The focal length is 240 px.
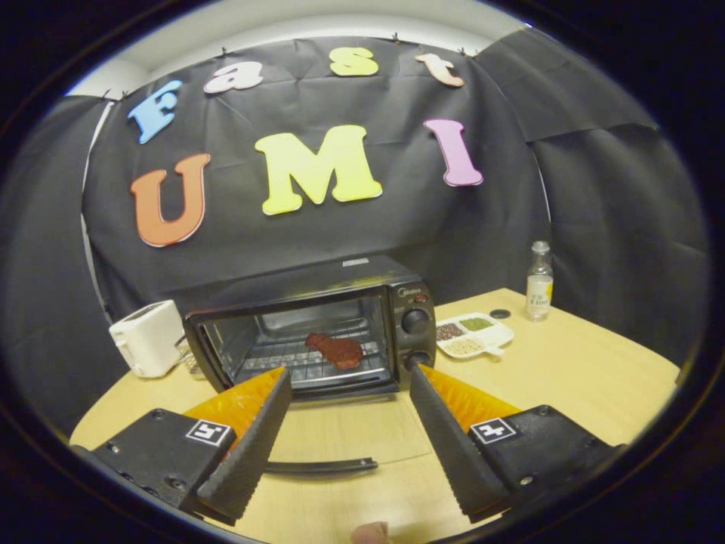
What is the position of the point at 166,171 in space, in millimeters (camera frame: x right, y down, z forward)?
(-651, -393, 538)

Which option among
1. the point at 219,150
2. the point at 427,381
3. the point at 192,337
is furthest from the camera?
the point at 219,150

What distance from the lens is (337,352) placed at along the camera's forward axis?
0.359 meters

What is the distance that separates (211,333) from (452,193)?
77.4 centimetres

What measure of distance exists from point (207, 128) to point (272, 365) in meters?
0.868

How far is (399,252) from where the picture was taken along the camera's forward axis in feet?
2.348

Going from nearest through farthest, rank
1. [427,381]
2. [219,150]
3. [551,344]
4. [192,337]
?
[427,381] < [192,337] < [551,344] < [219,150]

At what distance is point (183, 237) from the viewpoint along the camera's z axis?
1.901 ft

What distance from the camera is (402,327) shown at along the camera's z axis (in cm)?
29.0

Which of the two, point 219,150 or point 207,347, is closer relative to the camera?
point 207,347

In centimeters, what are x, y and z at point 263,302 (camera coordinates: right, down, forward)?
(-12.0, 4.3, 27.6)

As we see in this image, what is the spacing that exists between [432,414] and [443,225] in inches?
28.24

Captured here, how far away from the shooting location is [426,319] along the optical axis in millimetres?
285

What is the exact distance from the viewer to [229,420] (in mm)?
73

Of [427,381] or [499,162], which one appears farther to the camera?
[499,162]

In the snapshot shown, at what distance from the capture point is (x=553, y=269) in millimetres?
782

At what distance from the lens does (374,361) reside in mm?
347

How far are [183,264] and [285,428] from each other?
615 mm

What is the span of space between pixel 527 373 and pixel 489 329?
0.163 m

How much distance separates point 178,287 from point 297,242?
416 millimetres

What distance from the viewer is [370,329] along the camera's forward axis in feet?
1.465

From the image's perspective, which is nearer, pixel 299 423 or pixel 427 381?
pixel 427 381

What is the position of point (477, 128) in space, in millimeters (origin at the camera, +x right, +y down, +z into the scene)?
(457, -643, 700)
